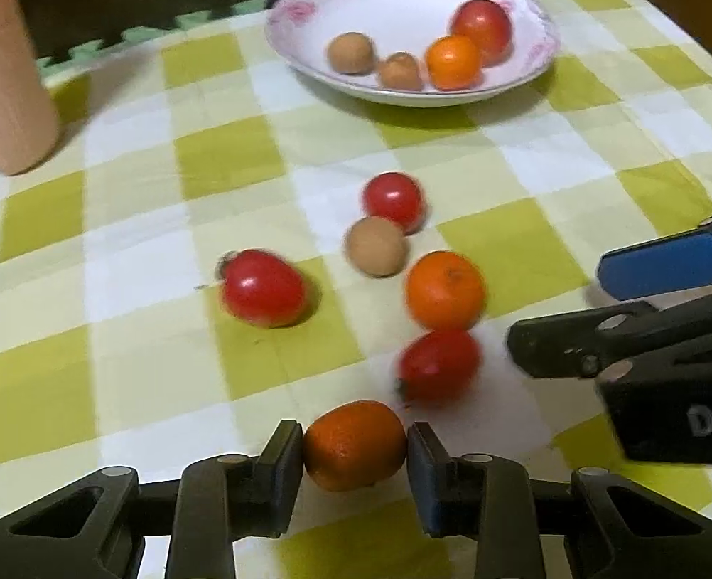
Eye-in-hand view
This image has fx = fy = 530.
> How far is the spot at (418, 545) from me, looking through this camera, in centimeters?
16.6 cm.
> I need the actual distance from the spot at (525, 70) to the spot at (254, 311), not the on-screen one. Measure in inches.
8.6 in.
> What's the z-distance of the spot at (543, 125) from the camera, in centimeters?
29.1 cm.
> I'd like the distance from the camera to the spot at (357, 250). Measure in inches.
8.7 in.
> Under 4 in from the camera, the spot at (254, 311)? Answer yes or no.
No.
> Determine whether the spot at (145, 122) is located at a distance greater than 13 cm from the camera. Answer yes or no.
Yes.
